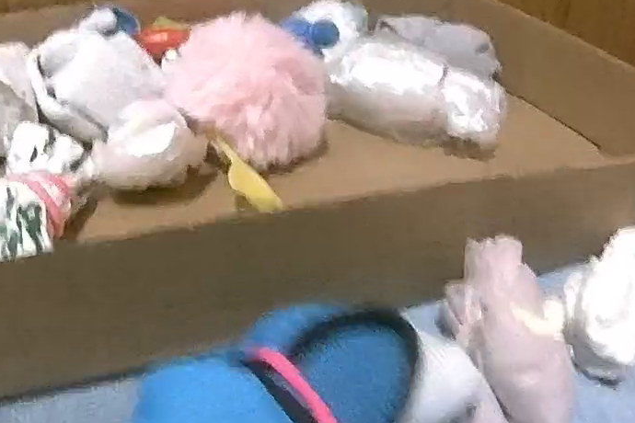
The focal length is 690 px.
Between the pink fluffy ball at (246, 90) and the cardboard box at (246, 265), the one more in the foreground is the cardboard box.
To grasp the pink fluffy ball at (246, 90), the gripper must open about 63 mm.
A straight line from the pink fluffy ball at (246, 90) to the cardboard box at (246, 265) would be 95 mm long.
